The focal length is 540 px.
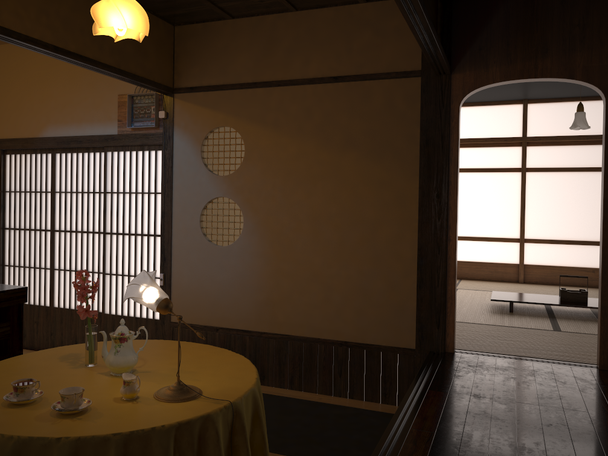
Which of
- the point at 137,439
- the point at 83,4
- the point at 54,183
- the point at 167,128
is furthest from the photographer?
the point at 54,183

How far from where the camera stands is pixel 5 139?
5.39 meters

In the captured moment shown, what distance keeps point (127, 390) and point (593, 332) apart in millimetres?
4042

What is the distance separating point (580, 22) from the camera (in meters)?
3.51

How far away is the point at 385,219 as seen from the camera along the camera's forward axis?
4027 mm

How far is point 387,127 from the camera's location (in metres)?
4.00

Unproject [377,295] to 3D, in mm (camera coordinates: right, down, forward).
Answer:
(553, 511, 4072)

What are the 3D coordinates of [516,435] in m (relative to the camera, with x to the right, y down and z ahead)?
(0.98, 0.96, 2.50)

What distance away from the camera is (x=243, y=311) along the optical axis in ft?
14.7

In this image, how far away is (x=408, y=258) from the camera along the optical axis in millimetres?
3974

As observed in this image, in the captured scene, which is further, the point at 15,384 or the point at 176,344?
the point at 176,344

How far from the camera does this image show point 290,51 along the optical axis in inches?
168

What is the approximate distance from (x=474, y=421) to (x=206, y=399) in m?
1.34

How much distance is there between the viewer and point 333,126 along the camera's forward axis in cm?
415

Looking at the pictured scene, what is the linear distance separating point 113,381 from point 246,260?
2.15 meters

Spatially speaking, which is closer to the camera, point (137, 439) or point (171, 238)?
point (137, 439)

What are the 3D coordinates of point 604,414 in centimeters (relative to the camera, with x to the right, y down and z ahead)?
(154, 95, 278)

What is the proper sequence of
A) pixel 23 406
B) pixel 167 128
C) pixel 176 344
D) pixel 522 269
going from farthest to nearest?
pixel 522 269
pixel 167 128
pixel 176 344
pixel 23 406

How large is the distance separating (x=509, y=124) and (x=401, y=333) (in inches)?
354

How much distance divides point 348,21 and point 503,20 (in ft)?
3.71

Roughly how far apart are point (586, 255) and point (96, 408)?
11.2 metres

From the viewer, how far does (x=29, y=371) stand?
2.49m
